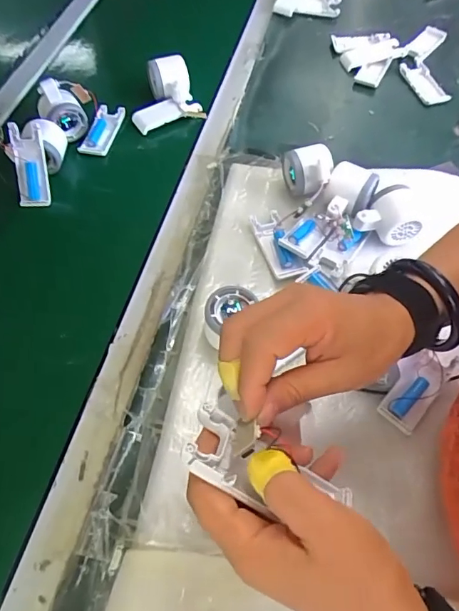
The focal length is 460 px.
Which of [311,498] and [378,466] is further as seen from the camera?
[378,466]

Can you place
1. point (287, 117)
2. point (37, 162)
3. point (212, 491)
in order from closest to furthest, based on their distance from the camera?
point (212, 491)
point (37, 162)
point (287, 117)

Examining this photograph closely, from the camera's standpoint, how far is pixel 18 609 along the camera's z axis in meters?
0.393

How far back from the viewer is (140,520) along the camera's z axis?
0.423 meters

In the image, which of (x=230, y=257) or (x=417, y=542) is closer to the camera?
(x=417, y=542)

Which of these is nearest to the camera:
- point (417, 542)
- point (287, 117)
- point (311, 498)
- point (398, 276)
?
point (311, 498)

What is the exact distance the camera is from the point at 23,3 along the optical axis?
1289mm

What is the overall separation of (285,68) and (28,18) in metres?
0.977

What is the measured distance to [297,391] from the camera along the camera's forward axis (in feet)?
0.860

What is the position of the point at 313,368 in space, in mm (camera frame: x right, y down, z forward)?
(48, 36, 267)

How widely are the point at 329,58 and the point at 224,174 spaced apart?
34.9 cm

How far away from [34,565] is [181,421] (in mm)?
177

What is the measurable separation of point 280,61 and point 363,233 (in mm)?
408

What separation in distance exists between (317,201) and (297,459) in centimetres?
39.2

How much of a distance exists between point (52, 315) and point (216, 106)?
46.0 centimetres

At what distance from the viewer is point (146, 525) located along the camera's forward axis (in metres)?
0.420

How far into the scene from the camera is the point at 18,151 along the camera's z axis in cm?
61.4

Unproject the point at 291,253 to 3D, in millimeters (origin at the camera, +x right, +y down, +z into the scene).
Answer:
(73, -61, 549)

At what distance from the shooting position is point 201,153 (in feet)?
2.206

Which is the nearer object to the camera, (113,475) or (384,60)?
(113,475)

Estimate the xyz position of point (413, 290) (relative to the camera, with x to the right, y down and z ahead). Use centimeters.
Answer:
(12.1, -1.0, 30.5)

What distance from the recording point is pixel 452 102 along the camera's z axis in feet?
2.419

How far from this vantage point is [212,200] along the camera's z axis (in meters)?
0.615
